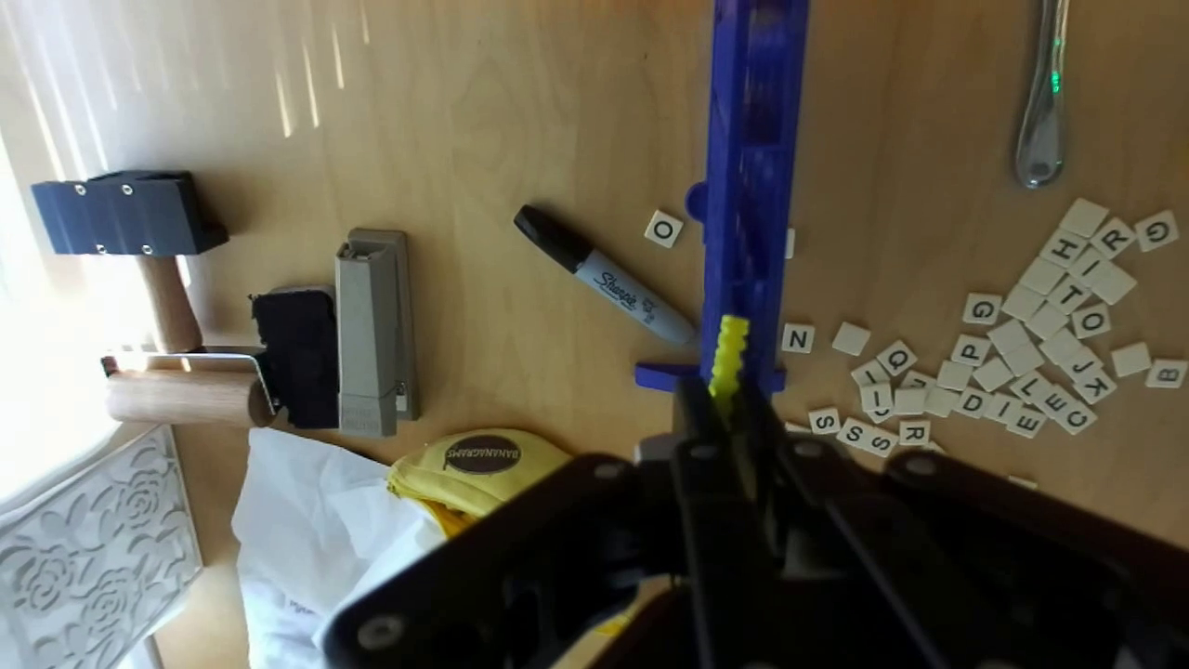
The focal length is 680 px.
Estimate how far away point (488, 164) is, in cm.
42.0
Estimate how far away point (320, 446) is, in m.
0.501
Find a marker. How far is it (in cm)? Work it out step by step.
Pixel: (563, 244)
Edges: (519, 210), (688, 342)
Size in pixels = √((688 − 519)² + (342 − 210)²) = 214 px
True size ≈ 13.6 cm
Depth = focal length × true size ÷ size in pixels = 680 × 13.6 ÷ 214 = 43.2 cm
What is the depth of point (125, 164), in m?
0.445
